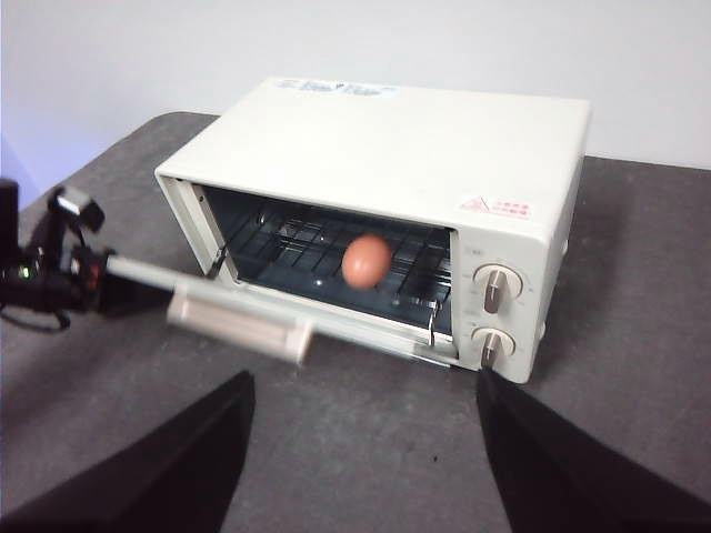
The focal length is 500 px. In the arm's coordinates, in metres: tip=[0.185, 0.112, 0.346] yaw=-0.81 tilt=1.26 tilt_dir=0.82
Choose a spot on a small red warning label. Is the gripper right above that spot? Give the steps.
Small red warning label: at (494, 209)
Going straight down, the gripper lands: below the picture
Error right in the picture ≈ 0.077 m
Error up in the picture ≈ 0.232 m
Picture right, in the arm's axes = (cos(yaw), sin(yaw)) = (cos(-0.81), sin(-0.81)) = (0.689, -0.724)
Picture up, in the arm's axes = (-sin(yaw), cos(yaw)) = (0.724, 0.689)
Move = error right · picture right + error up · picture up = 0.077 · (0.689, -0.724) + 0.232 · (0.724, 0.689) = (0.221, 0.104) m
New position = tip + move = (0.185, 0.112) + (0.221, 0.104) = (0.406, 0.216) m
Distance to move = √(0.221² + 0.104²) = 0.244 m
Lined up (within 0.02 m)? 0.244 ≥ 0.02, so no
